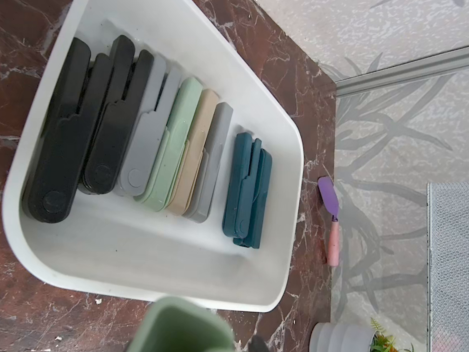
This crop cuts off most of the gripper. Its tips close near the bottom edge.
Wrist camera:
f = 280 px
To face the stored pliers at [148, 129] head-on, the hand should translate 46 millimeters to the left and 15 millimeters up.
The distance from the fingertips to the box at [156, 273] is 232 millimeters.
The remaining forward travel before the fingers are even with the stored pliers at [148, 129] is 210 millimeters.
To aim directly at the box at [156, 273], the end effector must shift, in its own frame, down.
